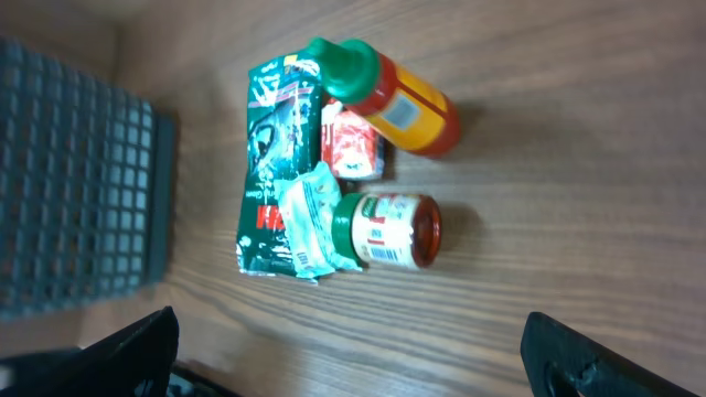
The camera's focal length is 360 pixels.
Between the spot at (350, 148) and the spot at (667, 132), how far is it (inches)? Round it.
10 in
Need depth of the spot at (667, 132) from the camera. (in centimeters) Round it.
25 cm
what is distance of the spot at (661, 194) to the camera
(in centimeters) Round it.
25 cm
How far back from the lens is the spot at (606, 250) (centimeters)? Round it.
26 cm
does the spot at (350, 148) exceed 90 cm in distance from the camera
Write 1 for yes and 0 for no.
0
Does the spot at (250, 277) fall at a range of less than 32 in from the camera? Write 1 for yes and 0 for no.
1
